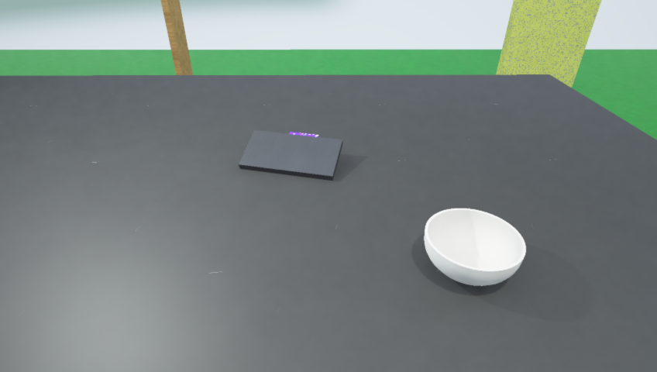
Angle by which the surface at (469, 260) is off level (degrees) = 0
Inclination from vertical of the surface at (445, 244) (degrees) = 51
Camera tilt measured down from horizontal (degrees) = 33
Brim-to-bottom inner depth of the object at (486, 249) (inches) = 1.7
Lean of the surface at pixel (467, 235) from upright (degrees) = 43
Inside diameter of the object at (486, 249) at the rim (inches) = 4.0
